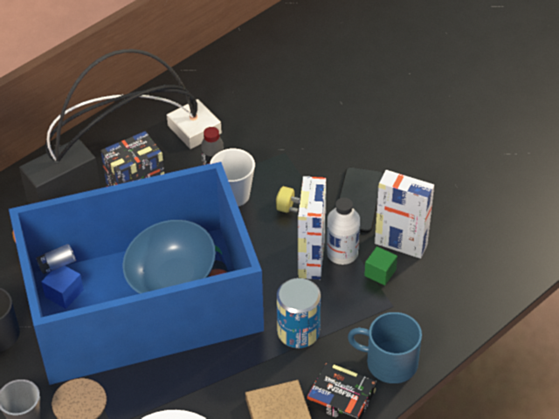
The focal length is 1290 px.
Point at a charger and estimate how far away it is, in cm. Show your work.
Location: (286, 200)
Endpoints: (285, 211), (291, 189)
Span in pixels = √((291 − 285)² + (211 − 189)²) = 23 px
Real span ≈ 4.3 cm
Distance = focal length × real span / span in pixels = 1290 × 4.3 / 23 = 241.2 cm
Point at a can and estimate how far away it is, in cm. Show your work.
Location: (298, 312)
Endpoints: (298, 278), (298, 347)
Span in pixels = 347 − 278 = 69 px
Real span ≈ 12.5 cm
Distance = focal length × real span / span in pixels = 1290 × 12.5 / 69 = 233.7 cm
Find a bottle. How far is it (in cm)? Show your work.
Location: (342, 232)
Endpoints: (328, 230), (358, 231)
Span in pixels = √((358 − 328)² + (231 − 230)²) = 30 px
Real span ≈ 5.4 cm
Distance = focal length × real span / span in pixels = 1290 × 5.4 / 30 = 232.2 cm
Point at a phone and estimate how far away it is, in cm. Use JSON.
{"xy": [362, 194], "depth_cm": 246.2}
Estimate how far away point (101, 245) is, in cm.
235.4
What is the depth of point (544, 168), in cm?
251.3
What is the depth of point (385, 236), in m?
2.365
